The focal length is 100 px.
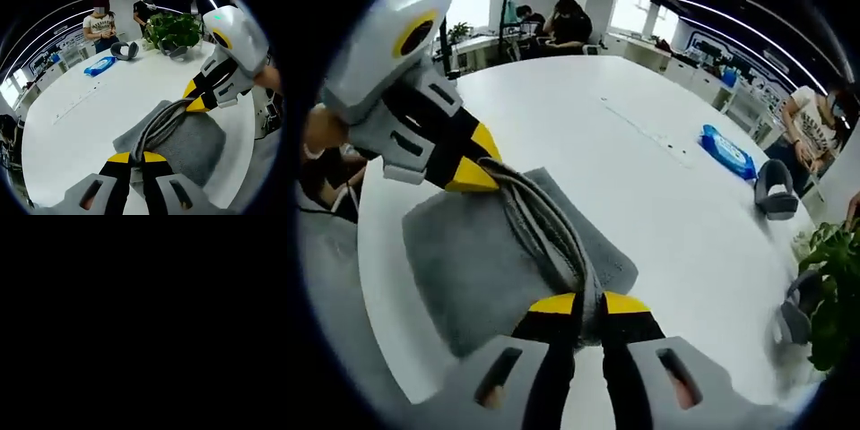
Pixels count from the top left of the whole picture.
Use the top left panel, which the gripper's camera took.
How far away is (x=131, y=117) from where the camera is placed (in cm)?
23.5

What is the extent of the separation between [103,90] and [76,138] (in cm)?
18.9

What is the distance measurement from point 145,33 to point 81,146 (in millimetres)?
668

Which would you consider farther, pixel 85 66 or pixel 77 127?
pixel 85 66

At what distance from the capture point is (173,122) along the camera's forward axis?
14.2cm

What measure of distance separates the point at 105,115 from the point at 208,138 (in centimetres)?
24.6

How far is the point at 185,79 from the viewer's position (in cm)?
30.9

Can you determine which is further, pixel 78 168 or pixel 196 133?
pixel 78 168

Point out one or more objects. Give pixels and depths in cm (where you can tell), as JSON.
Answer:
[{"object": "grey towel", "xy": [192, 145], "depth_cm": 11.8}, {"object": "person", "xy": [101, 24]}, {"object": "white table", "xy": [89, 121], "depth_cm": 24.3}, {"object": "green plant", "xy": [177, 27]}, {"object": "blue packet", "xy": [100, 66], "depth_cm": 42.9}]

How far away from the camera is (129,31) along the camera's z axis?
2.108 m

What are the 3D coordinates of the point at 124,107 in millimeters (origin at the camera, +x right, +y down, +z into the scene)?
(-42, -5, 259)

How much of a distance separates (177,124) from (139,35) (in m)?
2.991

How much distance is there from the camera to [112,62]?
471 mm

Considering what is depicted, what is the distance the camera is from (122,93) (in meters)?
0.296

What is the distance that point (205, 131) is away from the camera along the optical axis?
0.410ft

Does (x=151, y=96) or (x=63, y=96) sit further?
(x=63, y=96)

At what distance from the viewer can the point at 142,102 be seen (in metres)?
0.261

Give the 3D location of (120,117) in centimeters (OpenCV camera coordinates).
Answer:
(-5.0, 2.0, 24.0)
